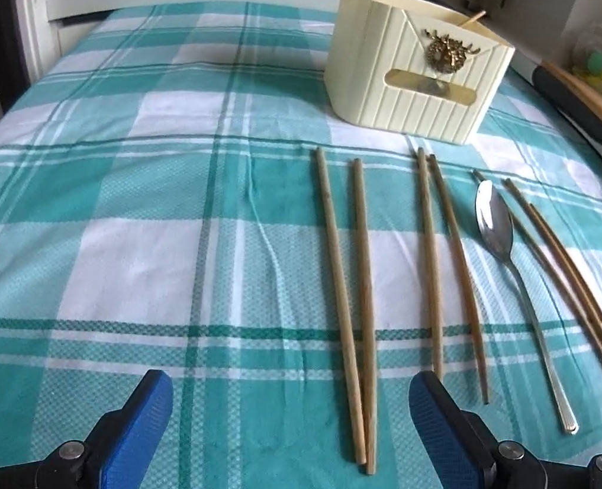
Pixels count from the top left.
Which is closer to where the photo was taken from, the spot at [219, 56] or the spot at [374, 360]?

The spot at [374, 360] is closest.

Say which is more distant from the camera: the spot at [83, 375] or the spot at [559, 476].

The spot at [83, 375], it's more distant.

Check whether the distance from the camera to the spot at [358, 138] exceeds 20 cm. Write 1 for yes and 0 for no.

1

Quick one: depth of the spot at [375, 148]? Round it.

32 cm from the camera.

